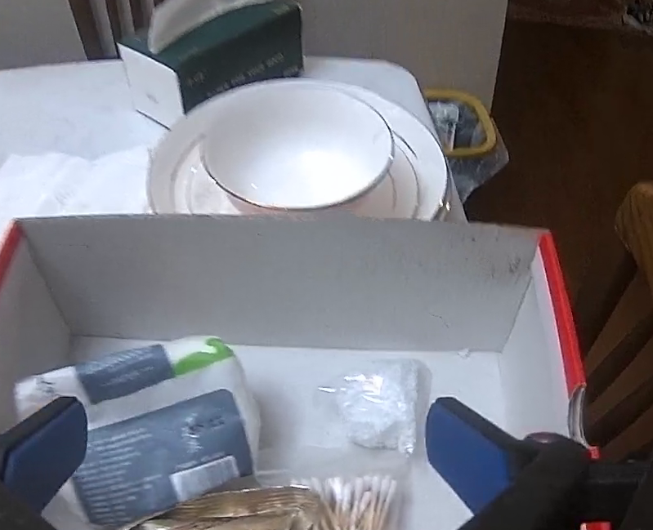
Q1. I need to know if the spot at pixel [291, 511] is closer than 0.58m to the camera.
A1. Yes.

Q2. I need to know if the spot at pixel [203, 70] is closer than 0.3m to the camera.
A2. No.

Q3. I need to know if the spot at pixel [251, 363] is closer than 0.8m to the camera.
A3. Yes.

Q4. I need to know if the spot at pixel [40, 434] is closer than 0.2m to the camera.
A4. Yes.

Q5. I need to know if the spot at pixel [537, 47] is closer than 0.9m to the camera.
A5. No.

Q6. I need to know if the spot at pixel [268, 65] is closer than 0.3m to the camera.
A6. No.

